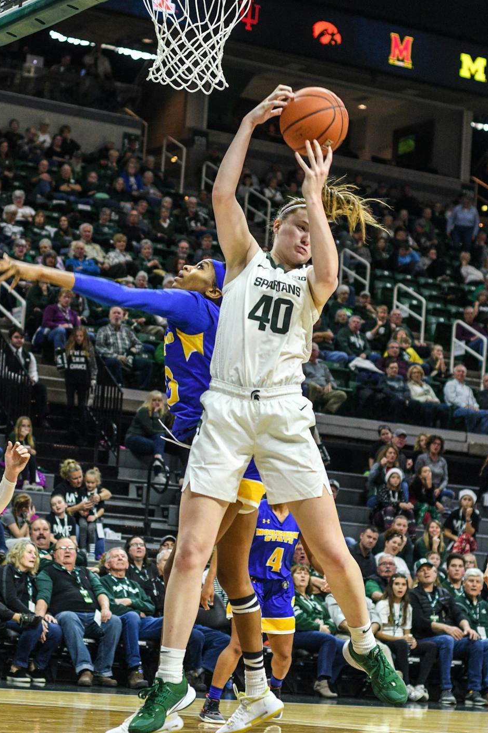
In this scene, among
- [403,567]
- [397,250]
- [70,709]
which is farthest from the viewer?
[397,250]

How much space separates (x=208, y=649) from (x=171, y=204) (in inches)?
435

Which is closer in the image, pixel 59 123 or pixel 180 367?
pixel 180 367

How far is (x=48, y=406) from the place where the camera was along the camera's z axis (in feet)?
46.7

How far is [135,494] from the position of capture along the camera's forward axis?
13.6 metres

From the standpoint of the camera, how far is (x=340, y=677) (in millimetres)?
11059

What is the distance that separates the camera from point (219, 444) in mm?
4756

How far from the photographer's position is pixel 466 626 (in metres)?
11.5

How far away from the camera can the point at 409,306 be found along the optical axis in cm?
2055

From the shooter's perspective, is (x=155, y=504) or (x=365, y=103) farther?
(x=365, y=103)

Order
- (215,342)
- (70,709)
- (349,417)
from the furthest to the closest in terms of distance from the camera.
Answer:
(349,417), (70,709), (215,342)

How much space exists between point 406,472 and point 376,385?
186 cm

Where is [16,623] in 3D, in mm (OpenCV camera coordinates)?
(-1925, 2173, 9453)

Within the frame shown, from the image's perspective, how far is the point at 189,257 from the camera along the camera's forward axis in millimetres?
18389

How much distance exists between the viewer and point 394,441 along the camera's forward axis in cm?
1506

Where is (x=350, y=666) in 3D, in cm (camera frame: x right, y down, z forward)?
(104, 295, 1097)

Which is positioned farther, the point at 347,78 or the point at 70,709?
the point at 347,78

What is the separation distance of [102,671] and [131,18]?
13457 mm

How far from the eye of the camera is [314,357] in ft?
52.0

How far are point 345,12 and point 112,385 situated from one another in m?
8.35

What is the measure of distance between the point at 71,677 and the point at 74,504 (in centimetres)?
213

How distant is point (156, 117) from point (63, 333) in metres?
12.8

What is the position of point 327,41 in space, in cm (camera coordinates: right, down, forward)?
(138, -538, 1844)
